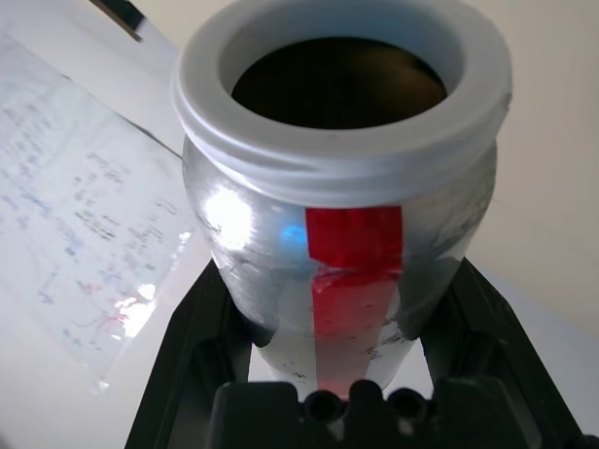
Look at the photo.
Question: is the bottle at x=338, y=198 behind the point at x=410, y=311 depth-wise
Answer: No.

Question: what depth is the point at x=328, y=187 at
Tell me briefly.
Answer: It's about 5.0 centimeters away.

Question: Find the real distance, not the image one, between the bottle at x=338, y=198 and the point at x=329, y=363. Tell me briefly.
Answer: About 5.0 centimeters.

Question: Quick sanity check: the point at x=329, y=363 more than 6 centimeters out from the camera?
Answer: Yes.

Question: Need to know the nearer one: the point at x=381, y=362 or the point at x=289, y=9. Tell me briefly.
Answer: The point at x=289, y=9 is closer.

Question: Camera distance of the point at x=294, y=289? Tell me briefly.
Answer: I'd say 6.4 centimeters.

